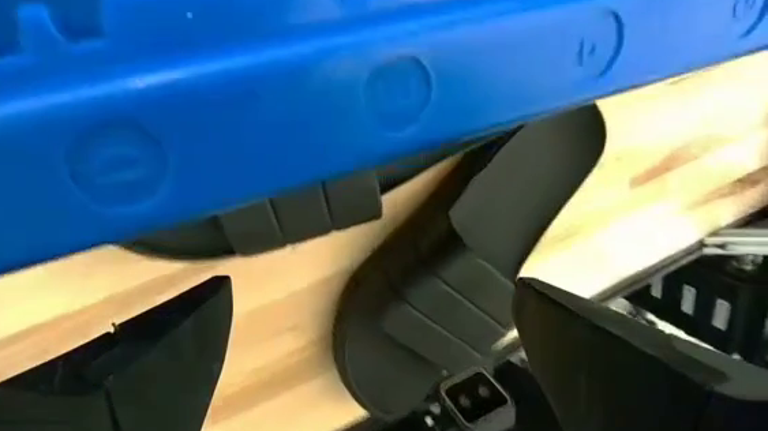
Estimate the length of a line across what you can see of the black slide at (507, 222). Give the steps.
True size ≈ 22.5 cm
Opposite edges: (350, 391), (602, 122)
Apparent size = √((602 - 350)² + (391 - 122)²) = 369 px
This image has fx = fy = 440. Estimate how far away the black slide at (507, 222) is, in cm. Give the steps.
Distance from the camera = focal length × true size / apparent size = 440 × 22.5 / 369 = 26.8 cm
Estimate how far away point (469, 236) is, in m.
0.252
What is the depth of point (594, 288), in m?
0.348
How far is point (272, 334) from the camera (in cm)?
25.8
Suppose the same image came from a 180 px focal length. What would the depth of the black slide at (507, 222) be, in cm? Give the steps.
Distance from the camera = focal length × true size / apparent size = 180 × 22.5 / 369 = 11.0 cm
